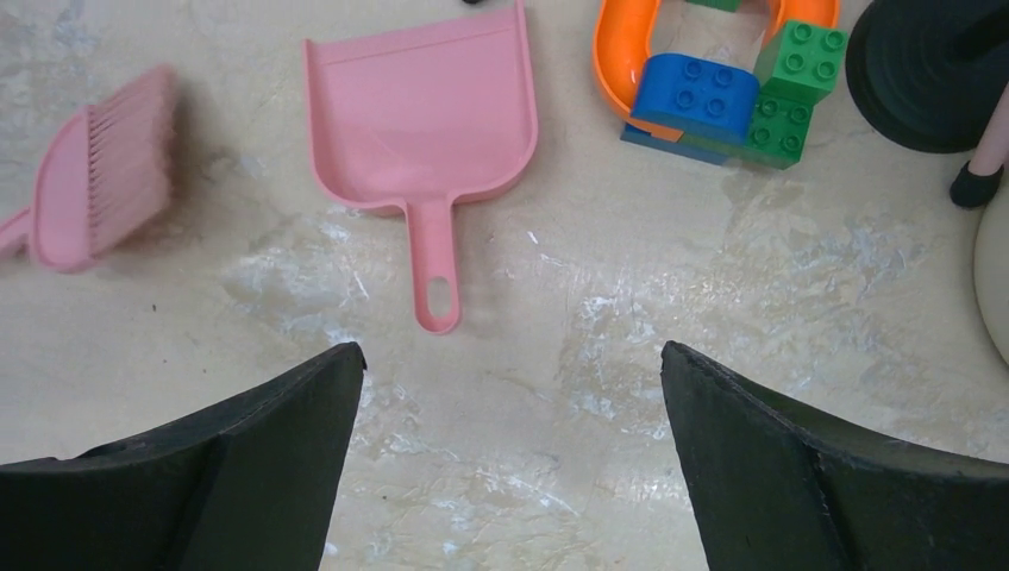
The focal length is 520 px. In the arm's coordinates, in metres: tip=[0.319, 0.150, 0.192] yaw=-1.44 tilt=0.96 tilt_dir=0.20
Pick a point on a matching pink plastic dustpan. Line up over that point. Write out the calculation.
Matching pink plastic dustpan: pixel (417, 113)
Spot straight below the gripper: (535, 375)
Gap right in the picture ≈ -0.074 m
Gap up in the picture ≈ 0.166 m
Picture right, in the arm's axes = (cos(yaw), sin(yaw)) = (cos(-1.44), sin(-1.44)) = (0.130, -0.991)
Picture up, in the arm's axes = (-sin(yaw), cos(yaw)) = (0.991, 0.130)
Move = gap right × picture right + gap up × picture up = -0.074 × (0.130, -0.991) + 0.166 × (0.991, 0.130) = (0.155, 0.095) m
New position = tip + move = (0.319, 0.150) + (0.155, 0.095) = (0.474, 0.245) m
Distance to move = √(0.155² + 0.095²) = 0.182 m
Lined up already (within 0.02 m)? 0.182 ≥ 0.02, so no
